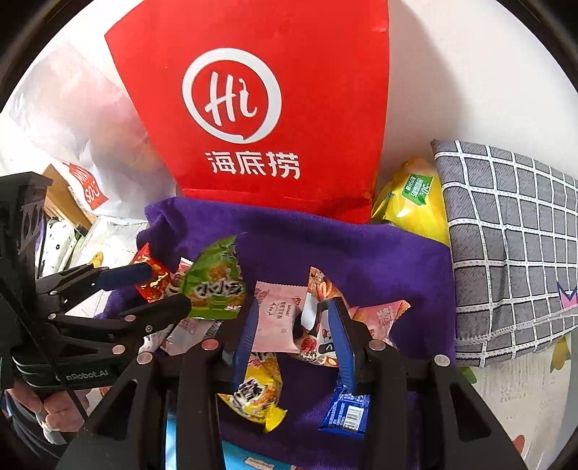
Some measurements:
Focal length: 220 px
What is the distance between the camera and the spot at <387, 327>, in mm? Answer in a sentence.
In camera coordinates, the spot at <387, 327> has a depth of 135 millimeters.
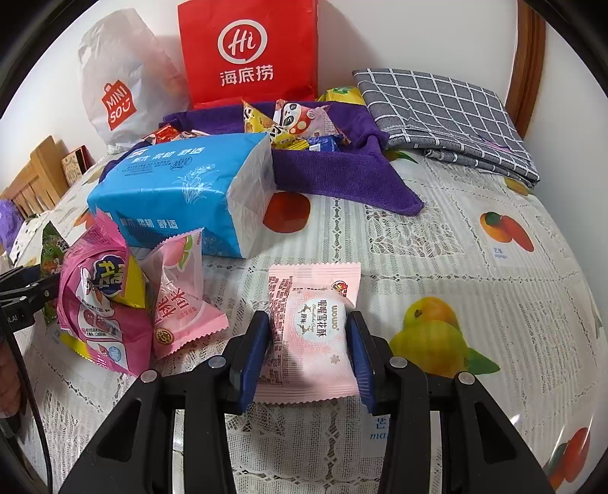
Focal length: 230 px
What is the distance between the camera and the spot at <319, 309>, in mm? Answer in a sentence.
In camera coordinates, the spot at <319, 309> has a depth of 108 millimeters.
